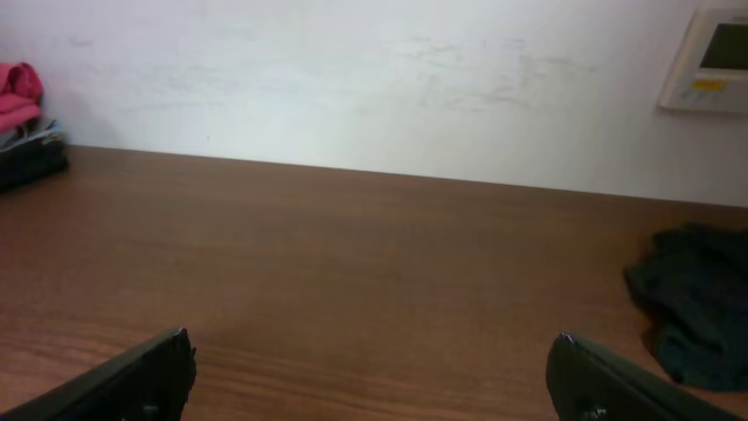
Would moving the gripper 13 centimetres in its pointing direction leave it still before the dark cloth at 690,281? Yes
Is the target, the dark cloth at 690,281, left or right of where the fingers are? right
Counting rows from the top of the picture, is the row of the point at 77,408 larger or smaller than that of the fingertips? Larger
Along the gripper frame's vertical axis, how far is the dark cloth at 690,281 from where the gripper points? Down: 14.0 centimetres
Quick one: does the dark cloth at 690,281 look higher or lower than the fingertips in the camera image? Higher
